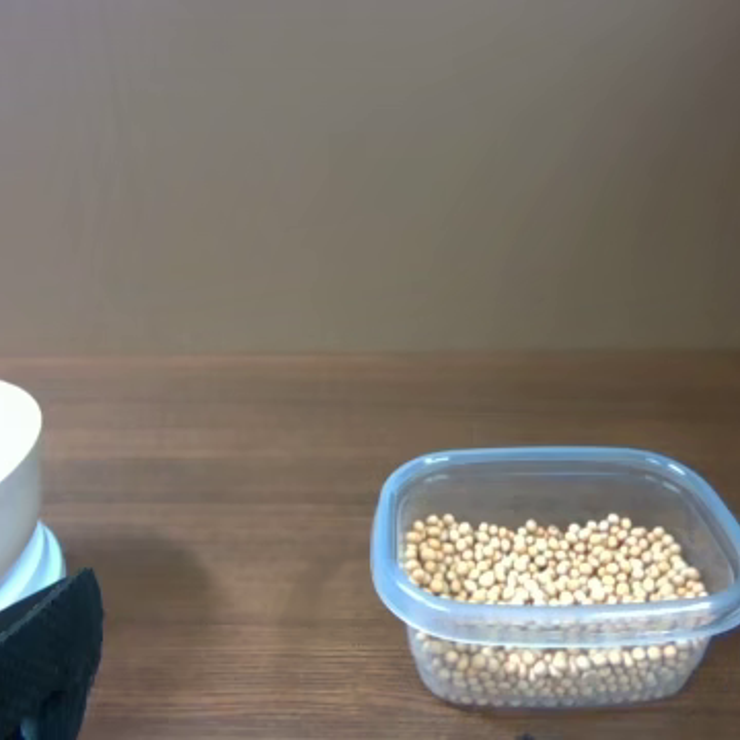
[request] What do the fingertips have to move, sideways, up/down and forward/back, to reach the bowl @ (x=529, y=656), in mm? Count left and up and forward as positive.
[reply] -40, -141, +120
